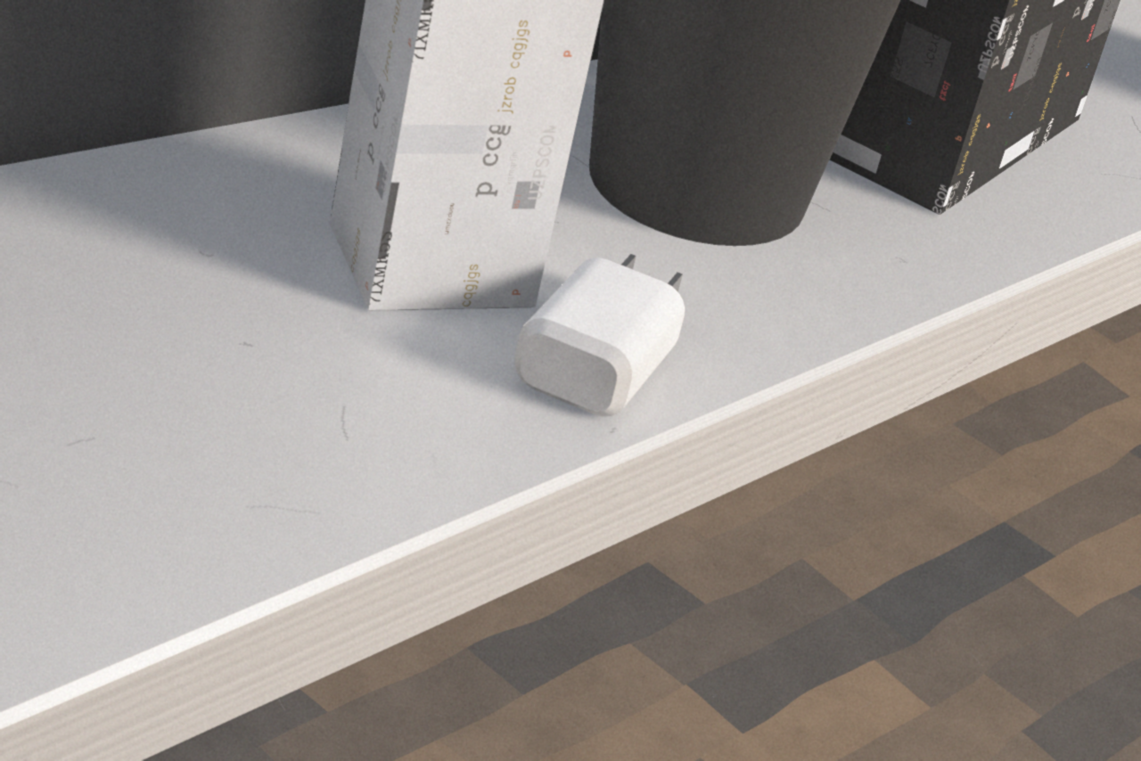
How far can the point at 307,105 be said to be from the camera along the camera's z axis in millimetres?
676

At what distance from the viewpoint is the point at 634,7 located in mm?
631

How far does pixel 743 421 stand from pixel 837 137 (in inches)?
3.82

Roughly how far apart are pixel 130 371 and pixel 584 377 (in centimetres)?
10.3

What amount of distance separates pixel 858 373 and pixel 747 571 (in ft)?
4.330

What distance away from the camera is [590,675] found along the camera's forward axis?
1.805 m

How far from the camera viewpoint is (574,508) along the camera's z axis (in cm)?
57.0

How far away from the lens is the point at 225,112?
0.660 metres

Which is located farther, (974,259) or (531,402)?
(974,259)

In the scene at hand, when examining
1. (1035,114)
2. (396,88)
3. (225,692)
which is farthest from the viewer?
(1035,114)

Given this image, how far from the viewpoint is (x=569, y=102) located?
0.584 m

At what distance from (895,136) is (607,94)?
91 millimetres

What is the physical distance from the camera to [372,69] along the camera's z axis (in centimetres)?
59.3

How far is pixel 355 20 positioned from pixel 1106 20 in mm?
228

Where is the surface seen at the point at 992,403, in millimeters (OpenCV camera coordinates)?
(374, 20, 2215)

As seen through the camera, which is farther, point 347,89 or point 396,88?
point 347,89

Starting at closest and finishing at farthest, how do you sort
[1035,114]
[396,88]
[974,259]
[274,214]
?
[396,88]
[274,214]
[974,259]
[1035,114]

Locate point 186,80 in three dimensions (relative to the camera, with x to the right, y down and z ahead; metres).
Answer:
(-0.099, -0.077, 0.646)

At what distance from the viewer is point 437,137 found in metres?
0.578

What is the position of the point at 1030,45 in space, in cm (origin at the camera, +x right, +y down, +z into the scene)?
(12.7, -9.3, 69.2)

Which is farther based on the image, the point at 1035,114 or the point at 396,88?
the point at 1035,114

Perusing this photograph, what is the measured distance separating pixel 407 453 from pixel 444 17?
0.321 ft

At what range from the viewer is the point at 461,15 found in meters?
0.561
